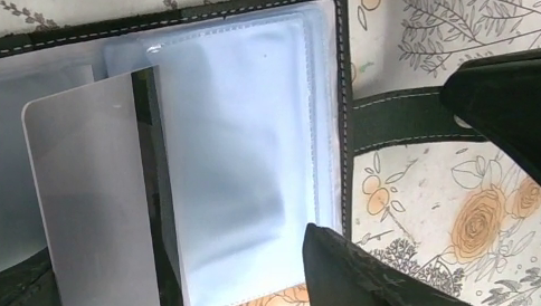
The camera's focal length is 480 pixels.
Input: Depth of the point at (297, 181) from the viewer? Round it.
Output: 17 cm.
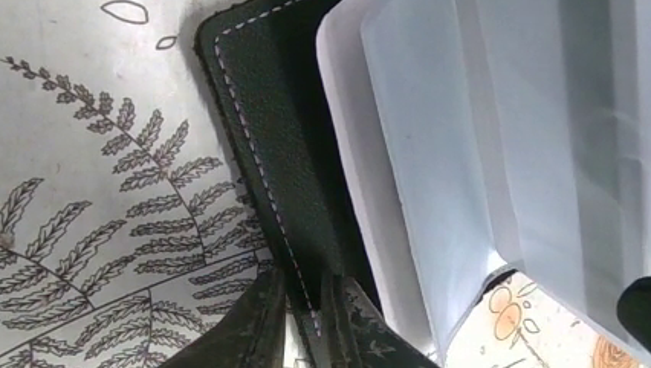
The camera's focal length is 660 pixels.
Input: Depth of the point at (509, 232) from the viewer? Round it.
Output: 18 cm.
